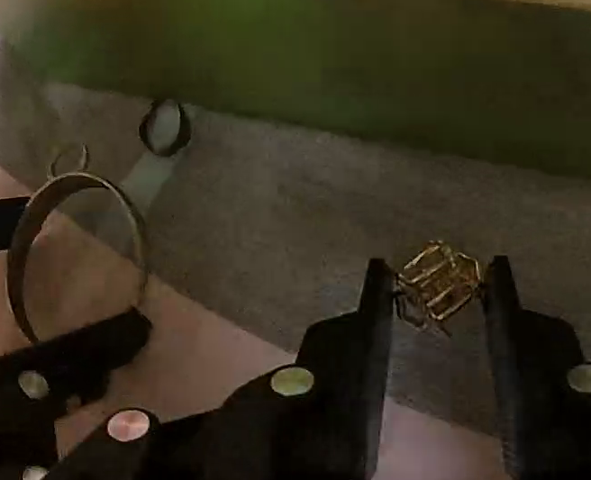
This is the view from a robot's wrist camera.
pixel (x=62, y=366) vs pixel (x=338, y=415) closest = pixel (x=338, y=415)
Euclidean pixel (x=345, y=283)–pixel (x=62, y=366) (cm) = 8.0
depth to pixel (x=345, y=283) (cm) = 15.3
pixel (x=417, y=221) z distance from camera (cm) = 15.2
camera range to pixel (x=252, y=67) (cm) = 14.5
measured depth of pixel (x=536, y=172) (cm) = 14.3
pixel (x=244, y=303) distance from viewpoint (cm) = 16.2
